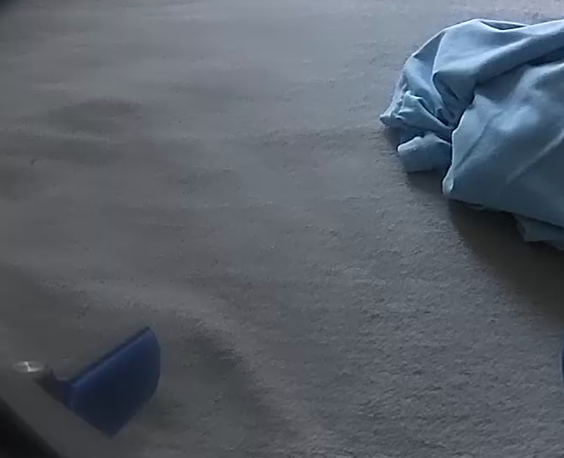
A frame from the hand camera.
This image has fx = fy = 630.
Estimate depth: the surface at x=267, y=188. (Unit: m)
0.400 m
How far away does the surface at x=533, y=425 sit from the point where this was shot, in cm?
27.1 cm
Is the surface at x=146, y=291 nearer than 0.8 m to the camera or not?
yes
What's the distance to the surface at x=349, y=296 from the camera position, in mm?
335 mm
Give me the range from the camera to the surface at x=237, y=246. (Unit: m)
0.367 m
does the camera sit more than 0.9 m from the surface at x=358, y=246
no
